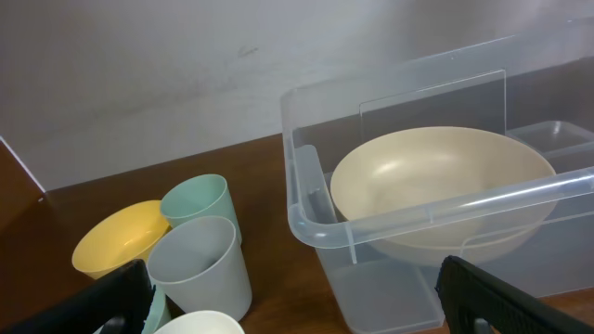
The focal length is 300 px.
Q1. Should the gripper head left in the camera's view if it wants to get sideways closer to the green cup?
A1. yes

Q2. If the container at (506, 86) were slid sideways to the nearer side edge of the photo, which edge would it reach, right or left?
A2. right

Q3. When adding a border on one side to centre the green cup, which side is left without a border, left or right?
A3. right

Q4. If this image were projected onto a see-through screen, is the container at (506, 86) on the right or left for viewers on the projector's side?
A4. right

